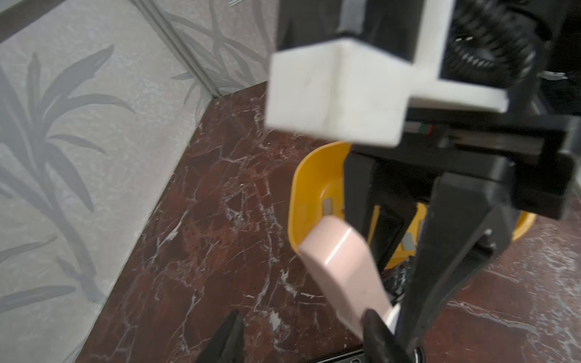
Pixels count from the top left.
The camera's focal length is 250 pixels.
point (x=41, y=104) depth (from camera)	48.6cm
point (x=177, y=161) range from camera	70.4cm
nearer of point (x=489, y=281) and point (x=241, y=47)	Point (x=489, y=281)
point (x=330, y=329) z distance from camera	28.5cm
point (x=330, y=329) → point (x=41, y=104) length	61.2cm
